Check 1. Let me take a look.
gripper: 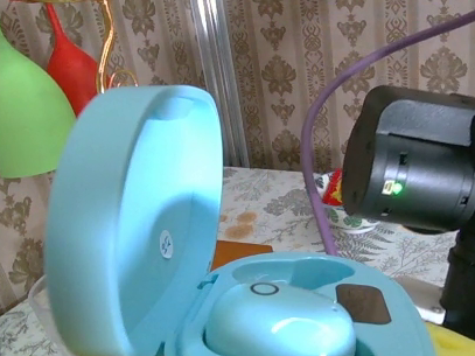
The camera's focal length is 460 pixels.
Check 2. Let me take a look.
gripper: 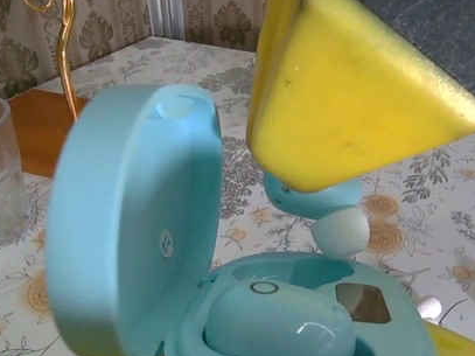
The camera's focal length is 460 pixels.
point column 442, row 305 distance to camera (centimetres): 27.5
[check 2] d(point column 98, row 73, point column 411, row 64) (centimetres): 61.8
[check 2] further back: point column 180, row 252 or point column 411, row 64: point column 180, row 252
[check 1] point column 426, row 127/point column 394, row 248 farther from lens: point column 394, row 248
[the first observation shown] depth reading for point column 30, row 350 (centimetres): 47.8
